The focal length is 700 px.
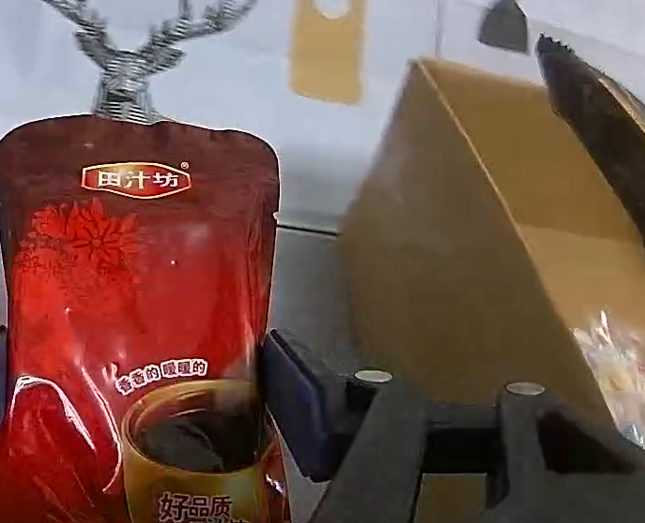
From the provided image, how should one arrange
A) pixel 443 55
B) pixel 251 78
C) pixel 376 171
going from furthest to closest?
pixel 443 55
pixel 251 78
pixel 376 171

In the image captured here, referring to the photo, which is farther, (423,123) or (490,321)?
(423,123)

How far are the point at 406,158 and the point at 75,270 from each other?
261 mm

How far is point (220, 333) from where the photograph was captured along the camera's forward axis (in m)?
0.153

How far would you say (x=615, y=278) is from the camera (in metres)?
0.489

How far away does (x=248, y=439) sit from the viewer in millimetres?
151

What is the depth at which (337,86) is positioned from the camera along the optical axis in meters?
0.541

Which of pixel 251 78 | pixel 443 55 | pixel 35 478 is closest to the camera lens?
pixel 35 478

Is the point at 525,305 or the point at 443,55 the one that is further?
the point at 443,55

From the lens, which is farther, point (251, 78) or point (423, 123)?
point (251, 78)

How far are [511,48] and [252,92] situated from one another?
0.825 feet

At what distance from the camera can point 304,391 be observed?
0.120 metres

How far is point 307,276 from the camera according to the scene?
16.95 inches

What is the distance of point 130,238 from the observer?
151 millimetres

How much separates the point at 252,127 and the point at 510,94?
0.192 metres

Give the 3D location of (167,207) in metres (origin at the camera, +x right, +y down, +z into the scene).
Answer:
(-0.036, -0.012, 0.158)

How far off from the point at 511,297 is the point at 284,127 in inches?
11.17

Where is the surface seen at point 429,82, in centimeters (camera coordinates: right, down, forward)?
(6.0, -9.4, 36.4)

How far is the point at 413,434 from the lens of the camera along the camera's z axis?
90 millimetres

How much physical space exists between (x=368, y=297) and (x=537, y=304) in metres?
0.148

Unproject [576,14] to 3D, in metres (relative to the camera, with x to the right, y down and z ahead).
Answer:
(0.259, -0.226, 0.619)

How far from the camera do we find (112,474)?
0.464 feet

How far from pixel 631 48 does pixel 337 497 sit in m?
0.702
